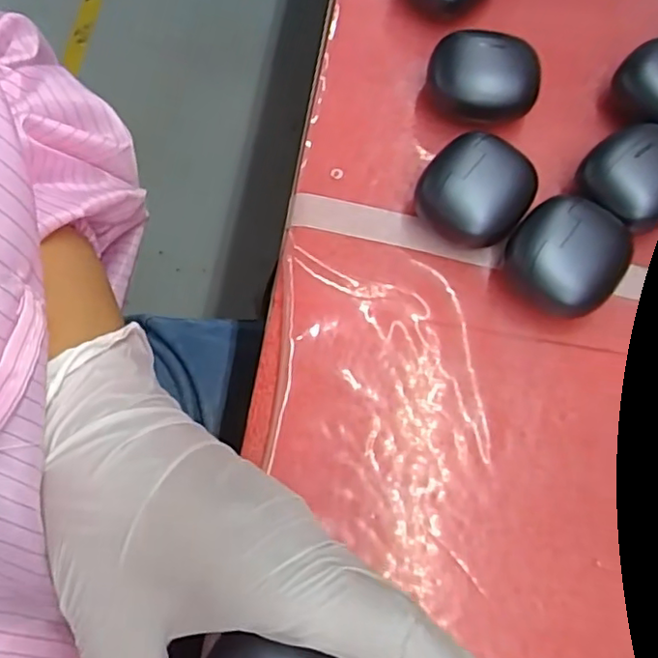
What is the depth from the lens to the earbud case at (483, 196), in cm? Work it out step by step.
Edge pixels: (511, 144), (440, 236)
True size across the view ≈ 5.7 cm
Size in pixels = √((511 − 440)² + (236 − 144)²) = 116 px
Focal length ≈ 610 px
Depth = focal length × true size / size in pixels = 610 × 5.7 / 116 = 30.0 cm
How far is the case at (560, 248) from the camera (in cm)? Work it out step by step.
Edge pixels: (605, 210), (532, 306)
True size across the view ≈ 5.7 cm
Size in pixels = √((605 − 532)² + (306 − 210)²) = 121 px
Depth = focal length × true size / size in pixels = 610 × 5.7 / 121 = 28.7 cm
